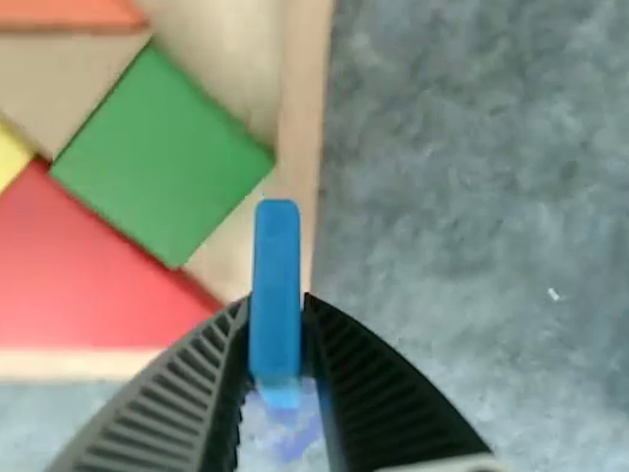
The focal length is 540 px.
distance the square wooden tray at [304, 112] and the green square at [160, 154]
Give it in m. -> 0.032 m
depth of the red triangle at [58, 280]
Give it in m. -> 0.128 m
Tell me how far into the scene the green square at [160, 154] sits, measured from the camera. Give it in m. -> 0.116 m
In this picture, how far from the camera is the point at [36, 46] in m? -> 0.104 m
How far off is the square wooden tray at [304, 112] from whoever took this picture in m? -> 0.118 m
